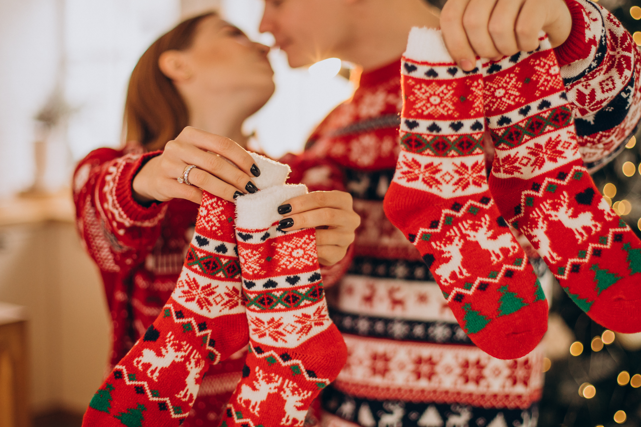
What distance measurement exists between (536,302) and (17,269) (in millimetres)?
2462

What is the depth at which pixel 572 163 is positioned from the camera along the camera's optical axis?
0.62 metres

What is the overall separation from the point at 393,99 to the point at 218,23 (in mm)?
335

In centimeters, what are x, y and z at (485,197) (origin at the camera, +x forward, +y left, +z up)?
(64, -20, 2)

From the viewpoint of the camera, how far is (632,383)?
1.77m

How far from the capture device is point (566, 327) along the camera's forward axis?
66.2 inches

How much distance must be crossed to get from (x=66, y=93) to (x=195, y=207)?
2872 millimetres

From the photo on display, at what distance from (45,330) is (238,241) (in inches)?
91.6

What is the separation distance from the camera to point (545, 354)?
5.55 feet

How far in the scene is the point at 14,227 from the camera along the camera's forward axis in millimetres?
2460

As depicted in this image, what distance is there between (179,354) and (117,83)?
8.83ft

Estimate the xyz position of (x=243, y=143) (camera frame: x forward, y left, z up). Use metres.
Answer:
(0.82, 0.12, 0.11)

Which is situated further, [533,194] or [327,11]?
[327,11]

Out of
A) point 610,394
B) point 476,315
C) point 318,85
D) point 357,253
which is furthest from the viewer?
point 318,85

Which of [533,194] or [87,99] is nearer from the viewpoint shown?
[533,194]

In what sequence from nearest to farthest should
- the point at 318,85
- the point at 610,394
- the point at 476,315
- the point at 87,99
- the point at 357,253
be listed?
the point at 476,315 < the point at 357,253 < the point at 610,394 < the point at 318,85 < the point at 87,99

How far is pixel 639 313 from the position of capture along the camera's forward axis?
619mm

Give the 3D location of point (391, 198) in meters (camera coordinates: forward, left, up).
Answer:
(0.67, -0.09, 0.02)

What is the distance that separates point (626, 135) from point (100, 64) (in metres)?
2.87

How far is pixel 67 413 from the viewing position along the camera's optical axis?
253 cm

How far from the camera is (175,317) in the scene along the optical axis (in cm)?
63

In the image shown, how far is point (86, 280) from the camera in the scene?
2379mm
